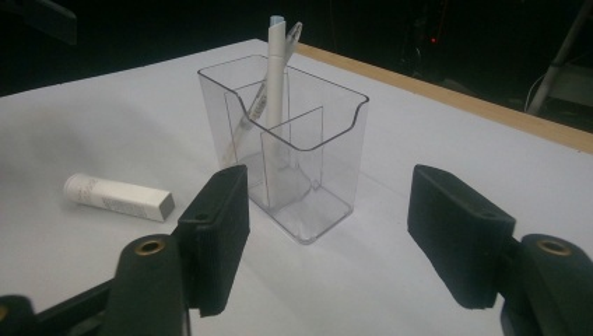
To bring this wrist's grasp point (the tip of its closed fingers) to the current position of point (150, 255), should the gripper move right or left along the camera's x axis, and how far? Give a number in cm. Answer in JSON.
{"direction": "left", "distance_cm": 3.8}

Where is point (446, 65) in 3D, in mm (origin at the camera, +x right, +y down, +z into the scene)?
(978, -667, 1967)

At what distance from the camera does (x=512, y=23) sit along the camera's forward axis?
1.52 metres

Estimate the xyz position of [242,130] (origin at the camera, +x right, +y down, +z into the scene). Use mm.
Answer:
(-39, -26, 219)

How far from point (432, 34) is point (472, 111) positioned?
182.1 centimetres

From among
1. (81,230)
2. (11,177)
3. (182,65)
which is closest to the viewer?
(81,230)

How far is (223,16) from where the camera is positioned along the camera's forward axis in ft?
2.75

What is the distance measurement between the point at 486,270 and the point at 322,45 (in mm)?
1488

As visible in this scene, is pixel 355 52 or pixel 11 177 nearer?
pixel 11 177

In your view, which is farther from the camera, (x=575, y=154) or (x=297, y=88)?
(x=575, y=154)

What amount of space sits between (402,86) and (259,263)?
41.6 cm

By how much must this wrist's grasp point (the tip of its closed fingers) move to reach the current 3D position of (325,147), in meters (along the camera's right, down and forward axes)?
(0.008, -0.019, 0.071)

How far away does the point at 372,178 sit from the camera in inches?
11.48

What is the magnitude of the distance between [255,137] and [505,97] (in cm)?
193.6

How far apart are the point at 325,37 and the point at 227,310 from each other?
56.13 inches

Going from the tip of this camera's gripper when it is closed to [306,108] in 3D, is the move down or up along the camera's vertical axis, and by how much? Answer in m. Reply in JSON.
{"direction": "up", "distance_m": 0.055}

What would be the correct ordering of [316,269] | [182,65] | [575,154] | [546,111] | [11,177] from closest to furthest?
1. [316,269]
2. [11,177]
3. [575,154]
4. [182,65]
5. [546,111]

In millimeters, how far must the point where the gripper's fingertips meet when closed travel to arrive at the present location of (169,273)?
66

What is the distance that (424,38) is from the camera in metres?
1.91

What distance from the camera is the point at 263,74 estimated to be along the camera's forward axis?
27.4 cm

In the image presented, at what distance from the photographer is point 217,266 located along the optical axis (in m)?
0.07

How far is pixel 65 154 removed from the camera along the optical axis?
12.84 inches

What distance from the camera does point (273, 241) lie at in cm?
23.2

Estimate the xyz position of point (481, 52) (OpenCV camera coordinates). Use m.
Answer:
(1.056, -0.657, 1.720)

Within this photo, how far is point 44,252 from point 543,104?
6.234ft

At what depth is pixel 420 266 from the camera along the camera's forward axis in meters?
0.21

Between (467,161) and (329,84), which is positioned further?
(467,161)
